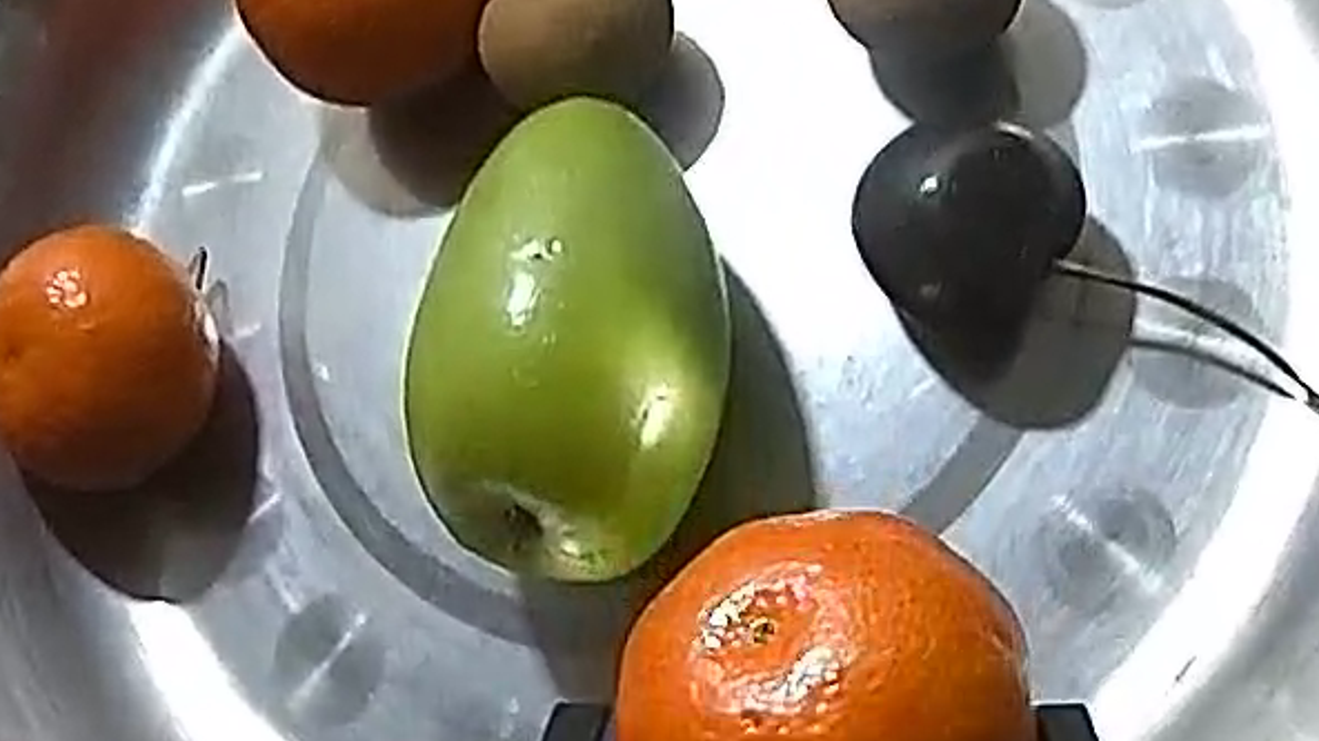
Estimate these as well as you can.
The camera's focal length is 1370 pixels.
Does the green mango at 570,337 have a width smaller than 6 centimetres? (yes/no)

yes

What vertical direction in the picture is the green mango at 570,337 from the metal tray at 1313,45, up or down?

down

The metal tray at 1313,45 stays where it is. Does the green mango at 570,337 need to be moved left or right to reach it?

right

